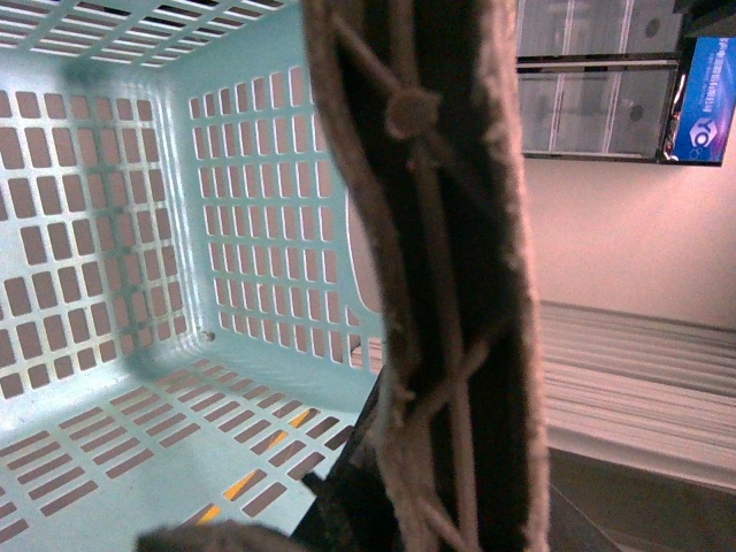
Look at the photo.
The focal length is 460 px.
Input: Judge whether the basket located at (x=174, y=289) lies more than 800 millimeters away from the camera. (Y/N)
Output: N
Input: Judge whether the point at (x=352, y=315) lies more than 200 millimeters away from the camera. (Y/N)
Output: Y
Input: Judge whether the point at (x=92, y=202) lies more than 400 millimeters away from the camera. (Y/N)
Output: N
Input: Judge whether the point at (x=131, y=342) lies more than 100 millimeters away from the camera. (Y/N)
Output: Y
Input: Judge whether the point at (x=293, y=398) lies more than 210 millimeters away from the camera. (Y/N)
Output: Y
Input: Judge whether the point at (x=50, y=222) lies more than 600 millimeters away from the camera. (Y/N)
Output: N
